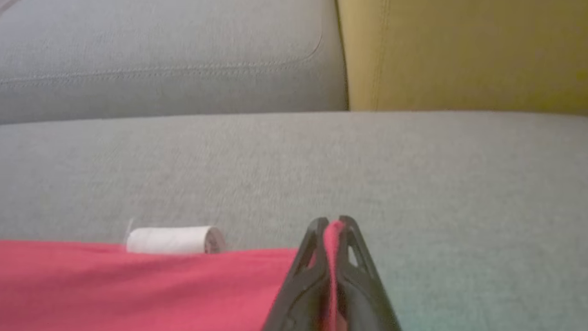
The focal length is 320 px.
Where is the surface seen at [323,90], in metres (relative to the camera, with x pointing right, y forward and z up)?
(0.041, 0.442, 0.100)

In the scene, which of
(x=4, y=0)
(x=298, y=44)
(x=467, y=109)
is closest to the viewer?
(x=467, y=109)

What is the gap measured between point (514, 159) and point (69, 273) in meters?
0.278

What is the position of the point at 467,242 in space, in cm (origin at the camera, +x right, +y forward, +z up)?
(9.6, 16.4, -4.3)

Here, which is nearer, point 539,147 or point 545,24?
point 539,147

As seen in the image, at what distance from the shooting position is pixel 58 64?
0.436 metres

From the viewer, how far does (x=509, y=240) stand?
16.3 centimetres

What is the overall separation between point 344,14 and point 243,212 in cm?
38.0

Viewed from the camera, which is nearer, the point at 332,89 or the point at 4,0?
the point at 332,89

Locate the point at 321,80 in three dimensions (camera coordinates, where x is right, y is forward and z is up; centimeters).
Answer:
(3.8, 43.8, 11.2)

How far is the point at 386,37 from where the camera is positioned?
1.088 feet

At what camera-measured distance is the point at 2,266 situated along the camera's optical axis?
16.3 cm

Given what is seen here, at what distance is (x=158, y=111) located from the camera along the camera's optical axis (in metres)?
0.433

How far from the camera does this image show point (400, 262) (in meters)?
0.157

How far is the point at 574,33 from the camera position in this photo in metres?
0.288

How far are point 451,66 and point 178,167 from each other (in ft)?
0.923

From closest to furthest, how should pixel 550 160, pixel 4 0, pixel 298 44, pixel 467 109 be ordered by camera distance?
pixel 550 160 → pixel 467 109 → pixel 298 44 → pixel 4 0

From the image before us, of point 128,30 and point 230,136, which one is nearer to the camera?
point 230,136

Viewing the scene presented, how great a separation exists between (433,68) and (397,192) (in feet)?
0.646

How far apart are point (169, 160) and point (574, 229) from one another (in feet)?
0.872

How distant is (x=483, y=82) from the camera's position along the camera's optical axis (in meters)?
0.333

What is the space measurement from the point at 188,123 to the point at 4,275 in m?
0.164

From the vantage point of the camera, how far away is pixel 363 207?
187mm
